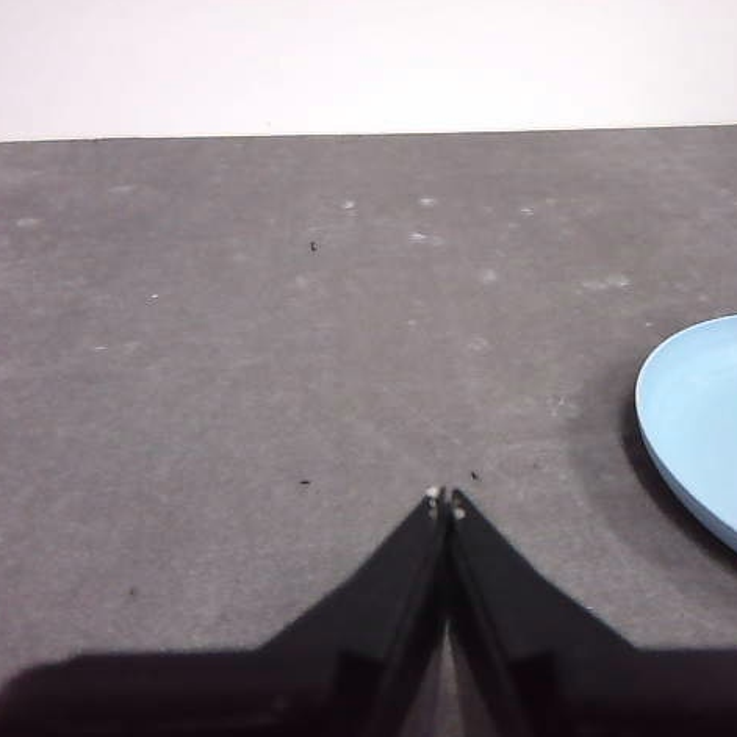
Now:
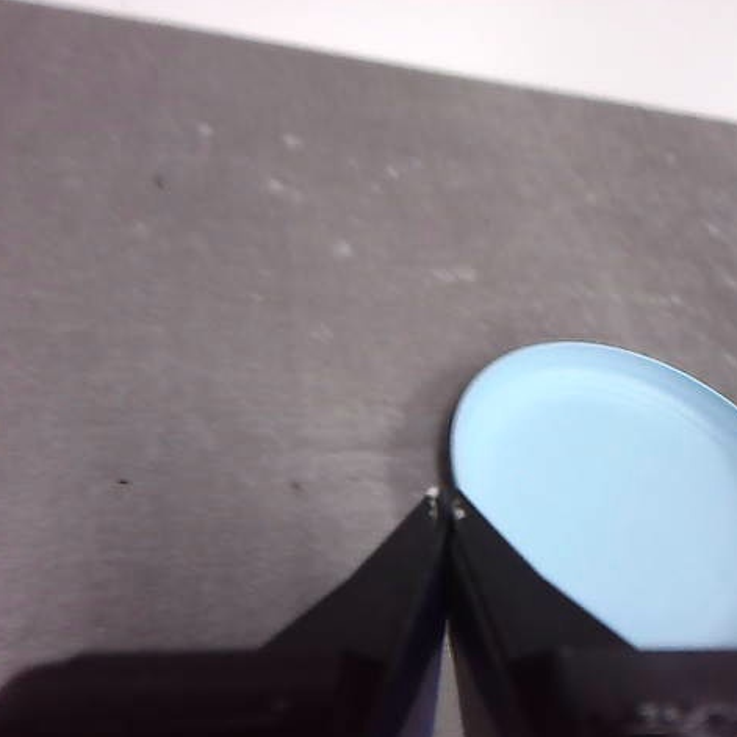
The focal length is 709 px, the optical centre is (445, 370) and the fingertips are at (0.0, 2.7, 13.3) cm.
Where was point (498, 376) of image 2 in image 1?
[673, 354]
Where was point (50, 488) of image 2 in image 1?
[237, 492]
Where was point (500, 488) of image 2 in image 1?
[698, 461]
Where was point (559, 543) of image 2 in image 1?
out of view
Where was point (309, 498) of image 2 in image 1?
[488, 486]
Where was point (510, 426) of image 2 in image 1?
[699, 403]
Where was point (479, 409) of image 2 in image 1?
[659, 388]
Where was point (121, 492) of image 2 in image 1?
[304, 491]
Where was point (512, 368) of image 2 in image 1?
[687, 345]
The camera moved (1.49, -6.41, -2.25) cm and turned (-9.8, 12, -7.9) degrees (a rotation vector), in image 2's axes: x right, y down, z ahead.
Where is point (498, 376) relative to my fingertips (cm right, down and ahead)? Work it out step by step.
Same point in image 1: (673, 354)
Lens distortion: small
Corrected for the turn = (673, 354) rotated by (9.8, -12, 7.9) degrees = (528, 255)
Parallax in y = 255 - 376 = -121 px
Pixels from centre = 255 - 370 = -115 px
Depth = (focal length * move down - pixels from centre * move ahead) / parallax = (709 * (-6.41) - (-115) * (-2.25)) / (-121) = (-4544.69 - 258.75) / (-121) = -4803.44 / (-121) = 39.7 cm
Right of the camera = (x - centre x) * depth / focal length = (498 - 445) * 39.7 / 709 = 3.0 cm
Down from the camera = (y - centre y) * depth / focal length = (376 - 370) * 39.7 / 709 = 0.3 cm
Offset = (right, down, depth) - fingertips = (3.0, 0.3, 39.7) - (0.0, 2.7, 13.3) = (3.0, -2.4, 26.4) cm
Would the fingertips close on that exact spot? no
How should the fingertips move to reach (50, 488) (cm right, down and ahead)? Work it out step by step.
Same point in image 1: (237, 492)
Lens distortion: small
Corrected for the turn = (237, 492) rotated by (9.8, -12, 7.9) degrees = (58, 332)
Parallax in y = 332 - 488 = -156 px
Pixels from centre = 332 - 370 = -38 px
Depth = (focal length * move down - pixels from centre * move ahead) / parallax = (709 * (-6.41) - (-38) * (-2.25)) / (-156) = (-4544.69 - 85.5) / (-156) = -4630.19 / (-156) = 29.7 cm
Right of the camera: about -16.4 cm
Down from the camera: about 4.9 cm
Offset = (right, down, depth) - fingertips = (-16.4, 4.9, 29.7) - (0.0, 2.7, 13.3) = (-16.4, 2.2, 16.4) cm
Would the fingertips close on that exact spot? no
